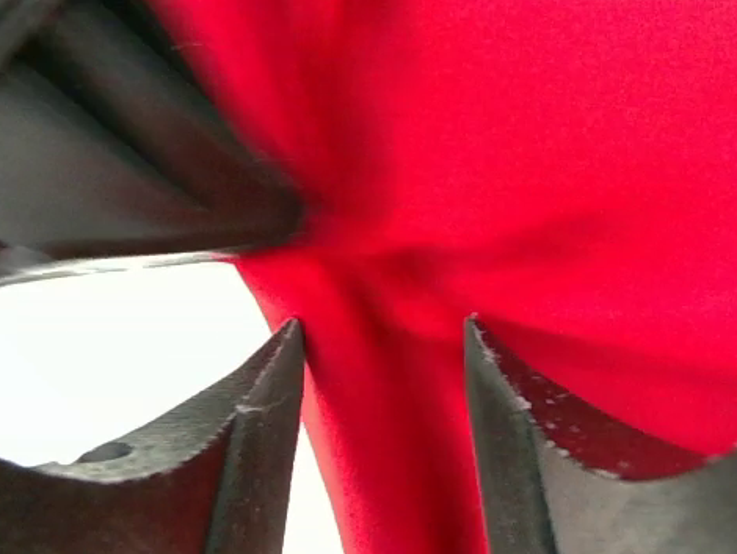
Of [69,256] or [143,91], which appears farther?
[143,91]

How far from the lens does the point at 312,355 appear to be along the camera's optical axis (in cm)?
16.3

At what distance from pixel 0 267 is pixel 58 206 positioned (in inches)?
0.74

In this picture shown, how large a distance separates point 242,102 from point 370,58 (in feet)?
0.12

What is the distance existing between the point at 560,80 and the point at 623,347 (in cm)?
6.0

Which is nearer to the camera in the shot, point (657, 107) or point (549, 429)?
point (549, 429)

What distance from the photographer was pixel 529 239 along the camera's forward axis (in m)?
0.14

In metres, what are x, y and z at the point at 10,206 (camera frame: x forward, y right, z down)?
(0.107, -0.062, -0.012)

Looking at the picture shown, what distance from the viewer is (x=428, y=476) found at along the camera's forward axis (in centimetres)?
16.8

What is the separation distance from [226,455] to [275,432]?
3.0cm

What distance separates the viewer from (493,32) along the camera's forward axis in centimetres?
13.0

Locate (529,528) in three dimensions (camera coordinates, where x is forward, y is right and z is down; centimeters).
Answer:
(8.1, 2.1, 3.3)

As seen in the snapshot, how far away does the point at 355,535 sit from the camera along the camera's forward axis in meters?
0.17

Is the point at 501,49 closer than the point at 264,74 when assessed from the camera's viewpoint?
Yes

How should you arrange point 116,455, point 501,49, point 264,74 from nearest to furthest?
point 116,455 < point 501,49 < point 264,74

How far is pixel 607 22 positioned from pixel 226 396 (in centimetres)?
10.1

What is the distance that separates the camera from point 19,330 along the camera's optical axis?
0.922ft

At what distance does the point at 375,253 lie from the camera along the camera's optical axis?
15.9cm

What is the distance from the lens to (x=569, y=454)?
0.07 metres

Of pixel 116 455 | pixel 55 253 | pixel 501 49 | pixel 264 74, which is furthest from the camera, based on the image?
pixel 264 74

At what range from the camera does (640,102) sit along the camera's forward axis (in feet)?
0.39

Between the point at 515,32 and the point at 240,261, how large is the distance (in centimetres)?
8.9

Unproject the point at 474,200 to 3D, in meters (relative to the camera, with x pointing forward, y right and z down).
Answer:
(0.140, 0.024, -0.018)
